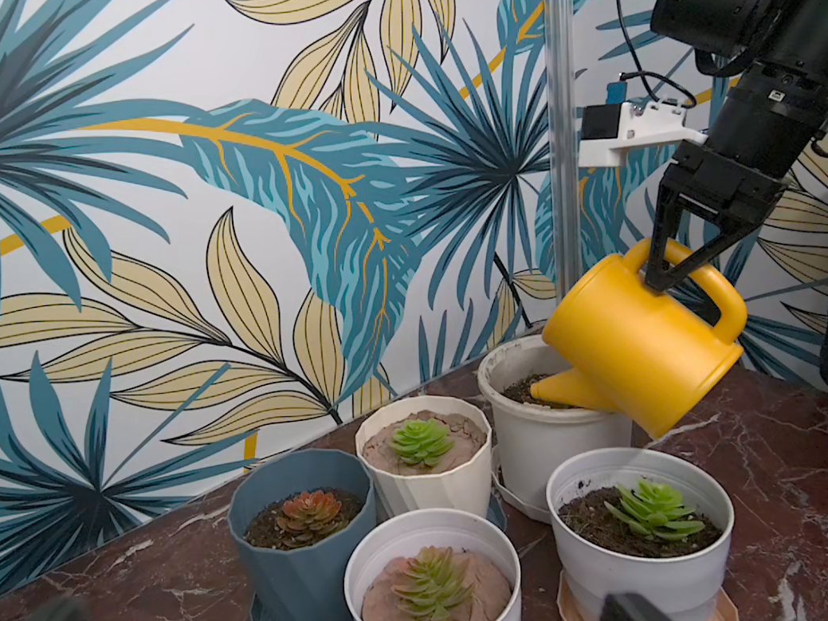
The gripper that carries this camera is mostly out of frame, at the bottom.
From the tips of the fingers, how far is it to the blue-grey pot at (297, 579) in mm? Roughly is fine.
379 millimetres
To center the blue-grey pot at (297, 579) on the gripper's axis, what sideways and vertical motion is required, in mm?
Left: 36 millimetres, down: 293 millimetres
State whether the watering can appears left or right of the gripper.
Right
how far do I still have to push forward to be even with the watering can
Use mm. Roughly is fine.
294 millimetres
